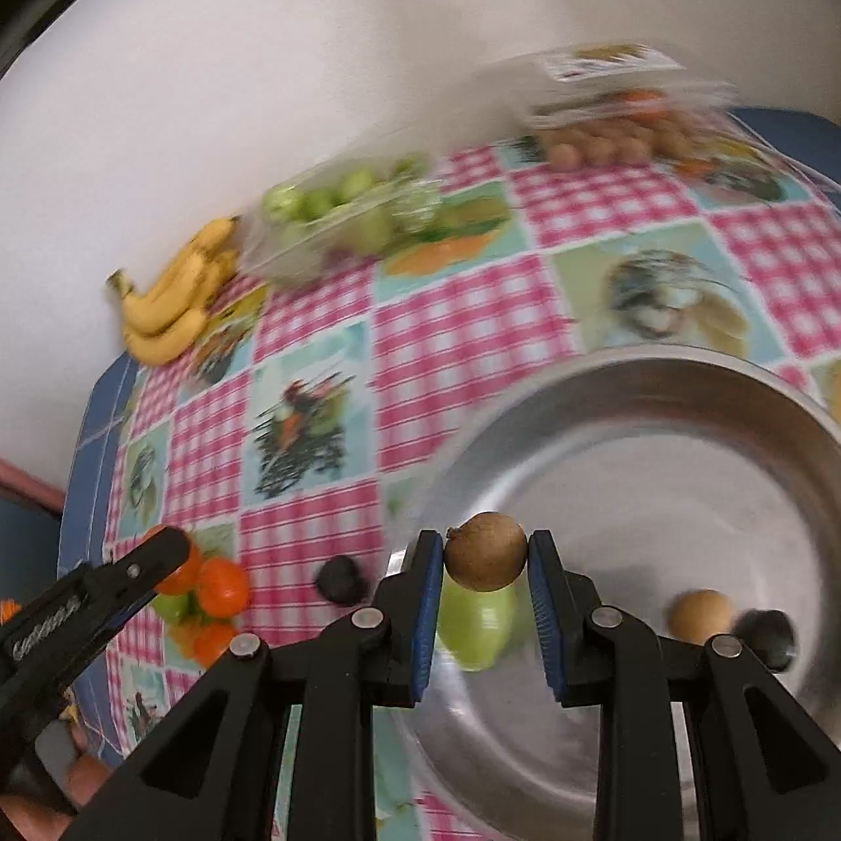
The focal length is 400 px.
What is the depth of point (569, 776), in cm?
13.3
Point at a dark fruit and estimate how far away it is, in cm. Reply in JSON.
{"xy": [768, 635], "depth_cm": 11.6}
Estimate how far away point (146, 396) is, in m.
0.370
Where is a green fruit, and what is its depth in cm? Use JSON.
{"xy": [473, 628], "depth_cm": 14.5}
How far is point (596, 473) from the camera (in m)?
0.183
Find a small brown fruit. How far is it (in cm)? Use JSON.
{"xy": [486, 551], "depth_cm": 11.6}
